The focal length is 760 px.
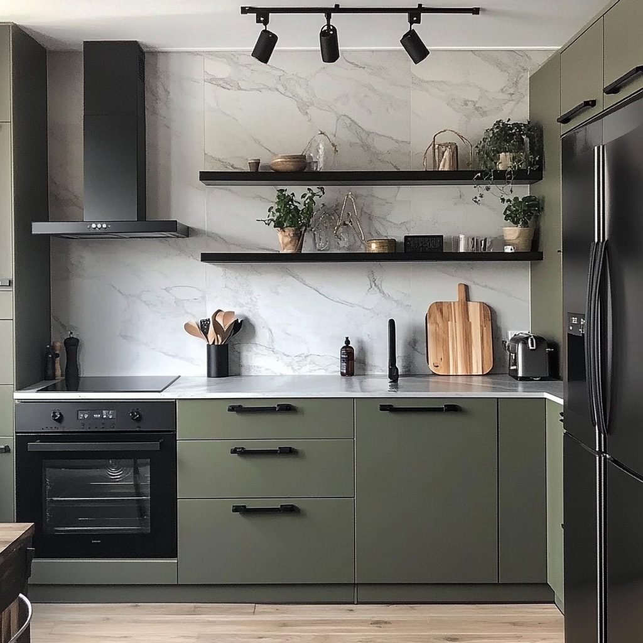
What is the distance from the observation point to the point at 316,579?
3.35 meters

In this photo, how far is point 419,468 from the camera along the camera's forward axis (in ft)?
10.9

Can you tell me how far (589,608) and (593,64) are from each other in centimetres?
195

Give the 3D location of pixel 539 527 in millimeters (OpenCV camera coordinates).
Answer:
(943, 891, 3312)

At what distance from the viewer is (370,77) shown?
392cm

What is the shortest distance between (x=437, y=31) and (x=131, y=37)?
1468mm

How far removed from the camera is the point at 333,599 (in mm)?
3395

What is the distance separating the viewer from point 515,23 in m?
3.46

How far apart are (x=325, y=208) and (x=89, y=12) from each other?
1.42m

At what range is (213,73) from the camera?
12.8ft

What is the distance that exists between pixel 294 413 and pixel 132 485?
776 millimetres

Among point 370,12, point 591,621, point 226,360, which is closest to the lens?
point 591,621

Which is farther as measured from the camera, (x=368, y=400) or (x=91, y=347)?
(x=91, y=347)

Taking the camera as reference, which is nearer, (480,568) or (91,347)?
(480,568)

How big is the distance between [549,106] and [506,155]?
290 millimetres

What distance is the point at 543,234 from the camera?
3.72 m

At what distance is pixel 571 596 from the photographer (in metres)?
2.53

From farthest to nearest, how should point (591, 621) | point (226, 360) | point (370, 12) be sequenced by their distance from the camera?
point (226, 360), point (370, 12), point (591, 621)

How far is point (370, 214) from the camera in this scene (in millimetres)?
3949

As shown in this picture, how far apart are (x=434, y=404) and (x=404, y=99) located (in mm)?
1624

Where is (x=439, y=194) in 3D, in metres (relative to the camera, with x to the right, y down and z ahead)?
(0.61, -0.66, 3.95)

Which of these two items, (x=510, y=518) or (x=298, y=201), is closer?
(x=510, y=518)

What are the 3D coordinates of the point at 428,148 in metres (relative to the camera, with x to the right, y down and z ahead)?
(0.54, -0.87, 3.86)
